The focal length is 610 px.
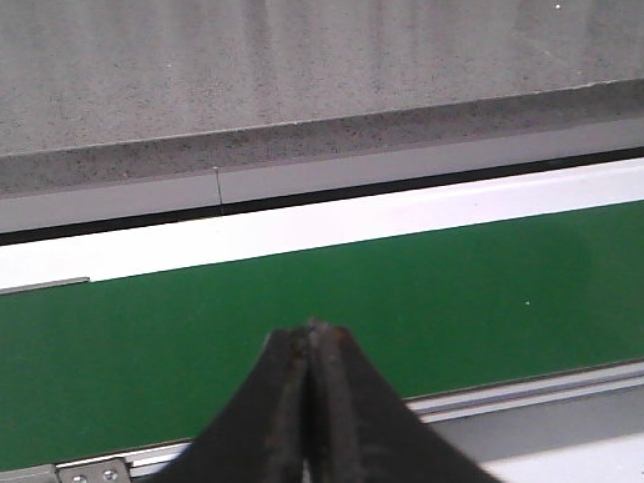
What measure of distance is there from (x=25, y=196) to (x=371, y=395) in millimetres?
565

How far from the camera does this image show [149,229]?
60.8 centimetres

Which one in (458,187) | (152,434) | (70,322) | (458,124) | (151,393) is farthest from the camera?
(458,187)

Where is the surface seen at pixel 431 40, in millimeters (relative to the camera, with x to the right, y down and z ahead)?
(130, -239, 730)

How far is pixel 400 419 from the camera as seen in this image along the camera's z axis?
0.272 feet

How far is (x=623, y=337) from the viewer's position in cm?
37.3

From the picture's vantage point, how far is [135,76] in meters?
0.68

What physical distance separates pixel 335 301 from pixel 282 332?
29.8 centimetres

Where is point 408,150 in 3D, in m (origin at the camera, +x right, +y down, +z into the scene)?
(0.088, -0.092, 0.619)

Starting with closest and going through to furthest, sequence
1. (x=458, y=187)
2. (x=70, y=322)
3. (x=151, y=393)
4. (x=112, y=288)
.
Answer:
(x=151, y=393), (x=70, y=322), (x=112, y=288), (x=458, y=187)

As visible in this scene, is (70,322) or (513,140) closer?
(70,322)

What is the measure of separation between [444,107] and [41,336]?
0.40m

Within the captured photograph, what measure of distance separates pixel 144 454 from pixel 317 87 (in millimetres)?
420

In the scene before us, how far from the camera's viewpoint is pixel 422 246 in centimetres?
45.4

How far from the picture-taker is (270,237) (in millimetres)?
588

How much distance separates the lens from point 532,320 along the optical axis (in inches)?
15.28

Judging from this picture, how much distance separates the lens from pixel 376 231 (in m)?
0.59

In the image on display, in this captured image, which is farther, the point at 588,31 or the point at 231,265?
the point at 588,31

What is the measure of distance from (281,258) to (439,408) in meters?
0.16

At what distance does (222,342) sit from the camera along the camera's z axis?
0.38 m

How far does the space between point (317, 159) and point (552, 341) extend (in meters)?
0.31

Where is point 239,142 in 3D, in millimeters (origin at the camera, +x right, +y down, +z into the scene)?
(-78, -93, 574)

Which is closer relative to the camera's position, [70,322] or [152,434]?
[152,434]
